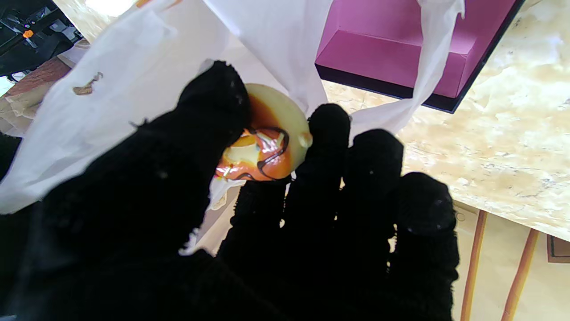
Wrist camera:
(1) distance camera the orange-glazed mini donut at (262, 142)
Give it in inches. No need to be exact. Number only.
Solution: 4
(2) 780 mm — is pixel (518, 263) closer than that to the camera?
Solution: yes
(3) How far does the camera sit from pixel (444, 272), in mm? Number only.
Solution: 86
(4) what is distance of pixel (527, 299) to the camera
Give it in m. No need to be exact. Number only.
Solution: 0.33
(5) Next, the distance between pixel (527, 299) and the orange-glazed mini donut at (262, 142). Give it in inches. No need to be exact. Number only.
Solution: 18
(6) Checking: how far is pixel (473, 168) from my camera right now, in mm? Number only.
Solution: 315
